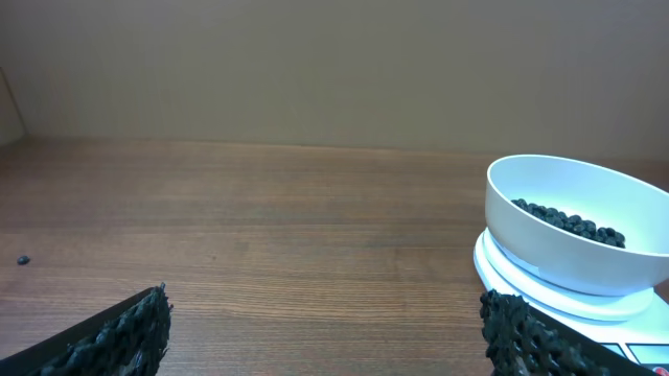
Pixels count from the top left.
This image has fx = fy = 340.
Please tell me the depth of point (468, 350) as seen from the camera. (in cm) around 27.3 centimetres
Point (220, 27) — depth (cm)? around 52.5 centimetres
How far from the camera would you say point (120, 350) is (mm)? around 75 millimetres
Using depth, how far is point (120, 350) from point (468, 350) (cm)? around 26.9 centimetres
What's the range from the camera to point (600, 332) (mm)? around 266 millimetres
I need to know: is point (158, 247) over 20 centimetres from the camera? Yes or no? yes
